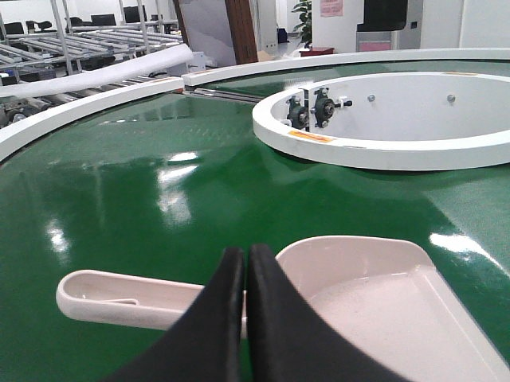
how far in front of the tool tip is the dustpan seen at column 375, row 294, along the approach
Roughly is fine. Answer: Approximately 7 in.
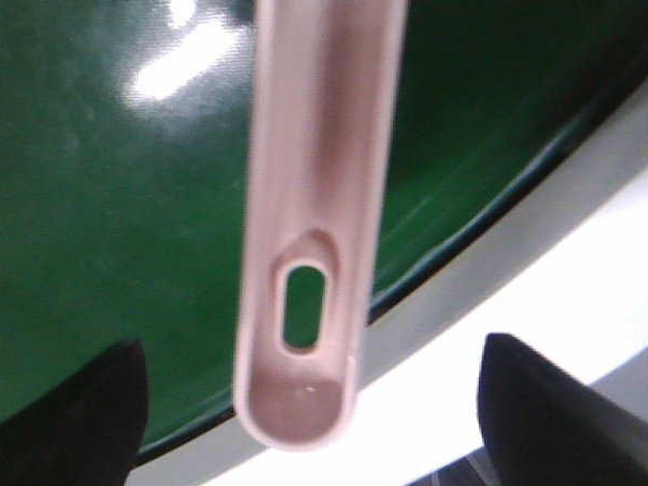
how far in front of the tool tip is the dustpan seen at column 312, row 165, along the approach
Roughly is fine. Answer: Approximately 1 in.
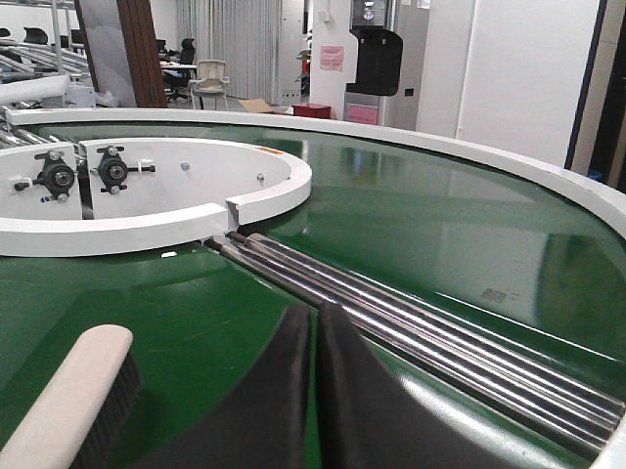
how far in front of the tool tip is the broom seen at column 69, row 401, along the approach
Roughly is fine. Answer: Approximately 5 in.
